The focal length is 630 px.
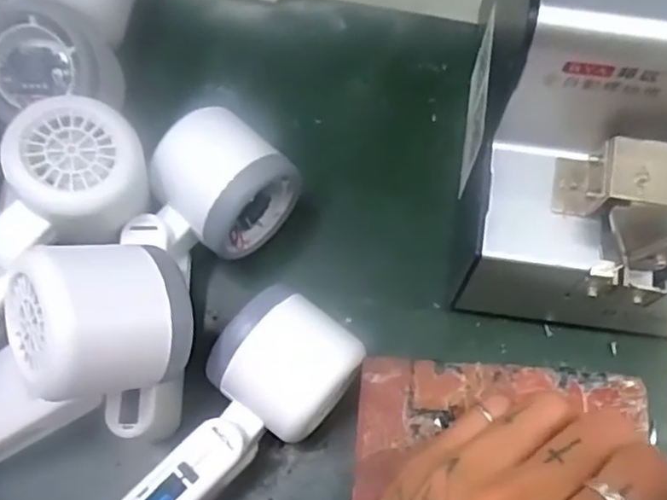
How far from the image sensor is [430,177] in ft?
1.183

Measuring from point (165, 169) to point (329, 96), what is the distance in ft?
0.380

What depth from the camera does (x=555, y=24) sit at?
0.730ft

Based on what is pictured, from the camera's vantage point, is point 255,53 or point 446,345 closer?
point 446,345

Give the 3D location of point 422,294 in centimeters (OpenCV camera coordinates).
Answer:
(4.8, 2.4, 33.6)

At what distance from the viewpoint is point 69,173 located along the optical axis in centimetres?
28.7

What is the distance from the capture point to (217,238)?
12.23 inches

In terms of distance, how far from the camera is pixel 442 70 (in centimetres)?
38.0

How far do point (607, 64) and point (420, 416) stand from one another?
0.511ft

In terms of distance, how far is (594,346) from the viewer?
1.068ft

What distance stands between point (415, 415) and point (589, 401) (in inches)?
3.11

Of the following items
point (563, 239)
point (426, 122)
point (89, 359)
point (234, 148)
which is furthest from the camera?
point (426, 122)

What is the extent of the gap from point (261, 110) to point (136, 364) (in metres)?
0.186

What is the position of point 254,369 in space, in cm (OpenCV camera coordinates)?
(-3.4, 5.2, 27.4)

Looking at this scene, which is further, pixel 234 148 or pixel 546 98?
pixel 234 148

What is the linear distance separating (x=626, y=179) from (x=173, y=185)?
199mm

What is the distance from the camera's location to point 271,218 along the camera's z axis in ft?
1.125

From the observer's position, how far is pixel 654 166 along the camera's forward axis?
9.62 inches

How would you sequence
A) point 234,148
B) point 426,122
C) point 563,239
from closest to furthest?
point 563,239 < point 234,148 < point 426,122

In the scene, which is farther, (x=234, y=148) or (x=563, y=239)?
(x=234, y=148)

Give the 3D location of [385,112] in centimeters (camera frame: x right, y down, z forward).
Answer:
(3.1, -7.7, 37.6)

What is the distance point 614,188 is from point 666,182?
20mm

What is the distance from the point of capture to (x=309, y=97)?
38.2 centimetres
